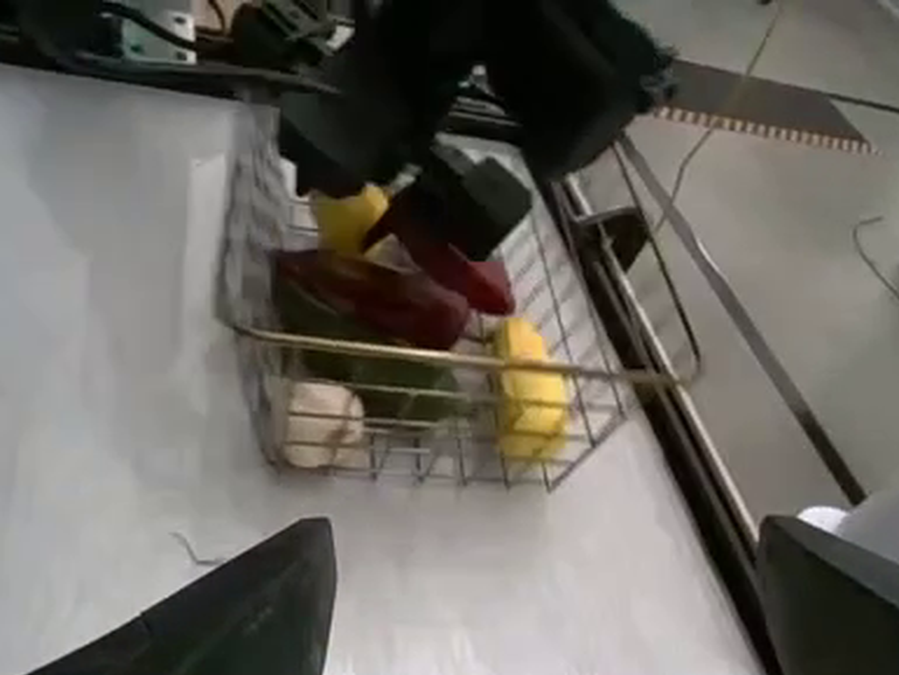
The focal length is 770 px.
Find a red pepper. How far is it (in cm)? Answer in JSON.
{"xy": [391, 300], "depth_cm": 43.6}
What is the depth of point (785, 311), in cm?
234.3
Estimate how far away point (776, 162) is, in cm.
308.0
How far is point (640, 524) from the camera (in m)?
0.462
